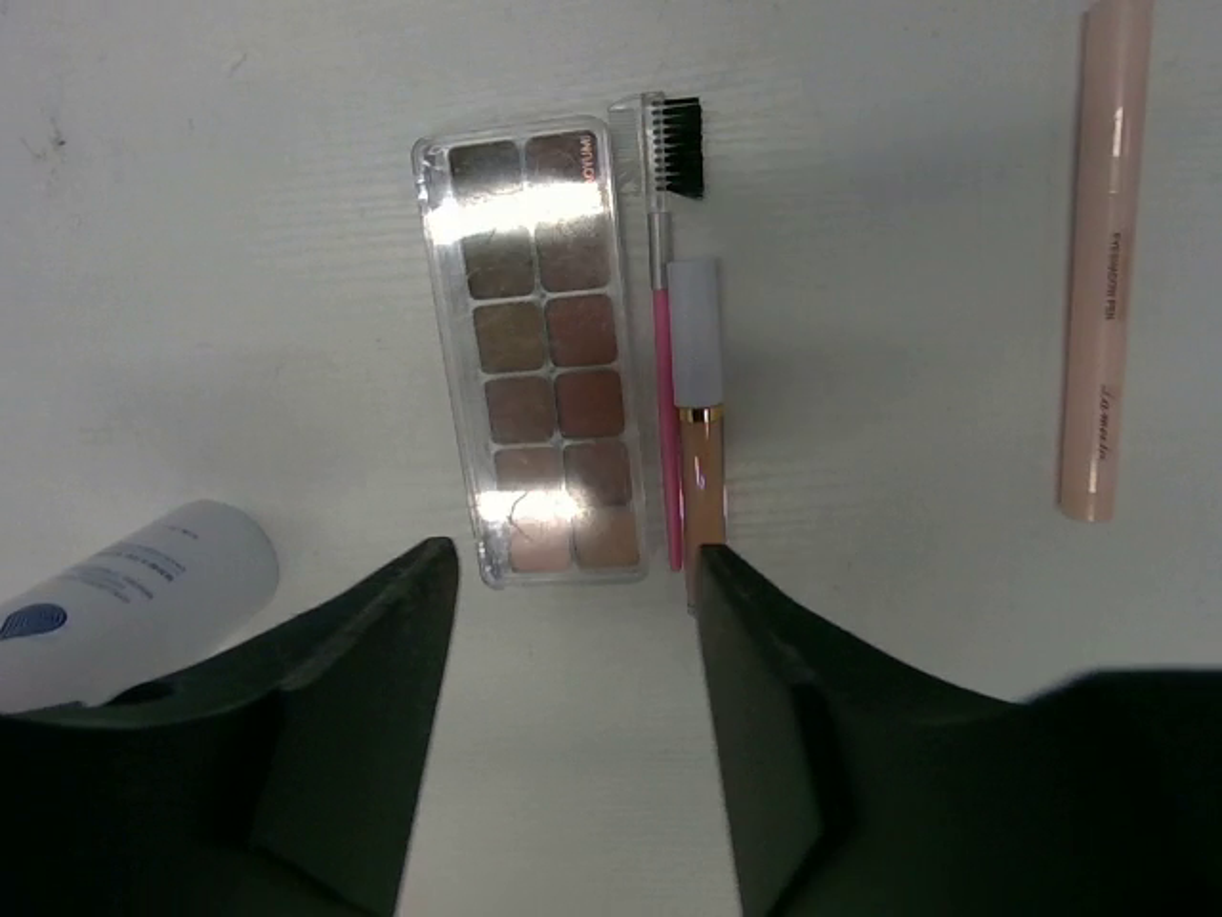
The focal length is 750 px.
A ruler laid along the brown eyeshadow palette would read about 132 millimetres.
From the image, the width of the brown eyeshadow palette is estimated at 53 millimetres.
In the real scene, the pale pink pencil at column 1110, row 132 and the pale pink stick at column 669, row 419 are separated by 130 millimetres, point to point.
The pale pink pencil at column 1110, row 132 has a depth from the camera of 181 millimetres.
